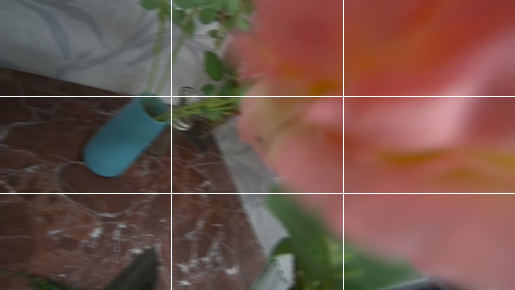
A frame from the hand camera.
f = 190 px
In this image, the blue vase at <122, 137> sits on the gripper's left.
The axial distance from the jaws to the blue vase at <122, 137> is 12 in.
